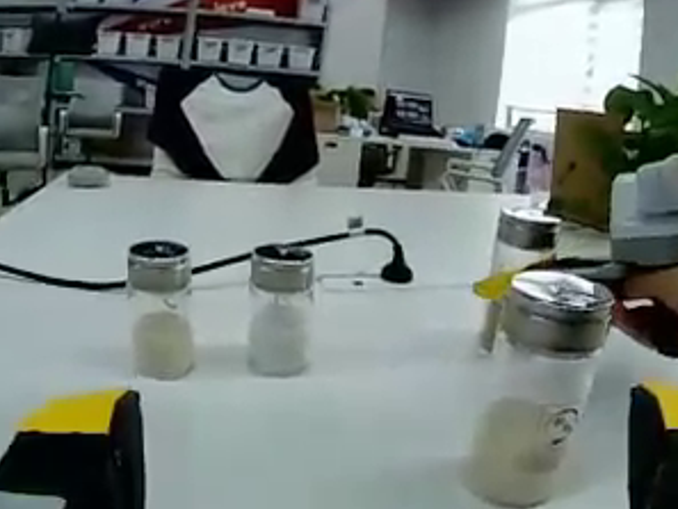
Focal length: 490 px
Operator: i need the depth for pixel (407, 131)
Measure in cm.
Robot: Pixel (407, 131) sits about 317.8 cm away.
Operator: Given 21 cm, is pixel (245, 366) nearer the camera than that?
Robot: no
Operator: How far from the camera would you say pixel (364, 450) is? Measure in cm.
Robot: About 26.8 cm from the camera.
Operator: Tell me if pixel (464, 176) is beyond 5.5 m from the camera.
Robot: no
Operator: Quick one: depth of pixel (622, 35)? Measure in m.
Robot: The depth is 2.520 m.
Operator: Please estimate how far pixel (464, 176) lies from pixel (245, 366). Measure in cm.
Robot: 247.9 cm
